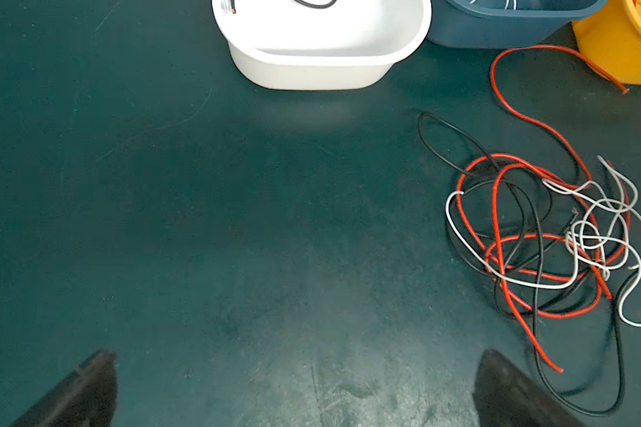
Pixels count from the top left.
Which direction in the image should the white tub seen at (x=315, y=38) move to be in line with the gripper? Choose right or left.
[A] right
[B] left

B

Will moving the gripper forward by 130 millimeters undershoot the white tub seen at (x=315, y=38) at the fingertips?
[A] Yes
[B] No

A

